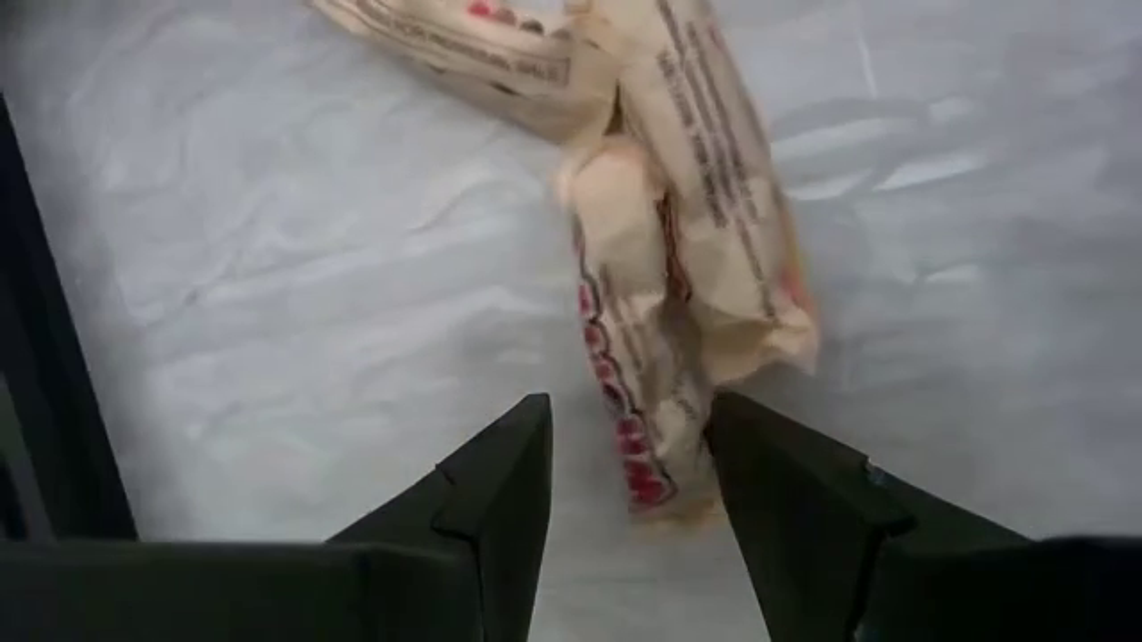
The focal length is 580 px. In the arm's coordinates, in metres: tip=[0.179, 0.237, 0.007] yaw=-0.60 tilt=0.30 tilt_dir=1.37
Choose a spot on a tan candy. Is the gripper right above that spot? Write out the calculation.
Tan candy: at (670, 339)
Going straight down, the gripper lands at: (629, 427)
Offset right in the image ≈ 0.008 m
Offset up in the image ≈ 0.017 m
Image right, in the arm's axes = (cos(yaw), sin(yaw)) = (cos(-0.60), sin(-0.60)) = (0.825, -0.565)
Image up, in the arm's axes = (-sin(yaw), cos(yaw)) = (0.565, 0.825)
Move = offset right × image right + offset up × image up = 0.008 × (0.825, -0.565) + 0.017 × (0.565, 0.825) = (0.016, 0.010) m
Goal = tip + move = (0.179, 0.237) + (0.016, 0.010) = (0.195, 0.247) m
Length of the move = √(0.016² + 0.010²) = 0.019 m
Lined up (within 0.02 m)? 0.019 < 0.02, so yes
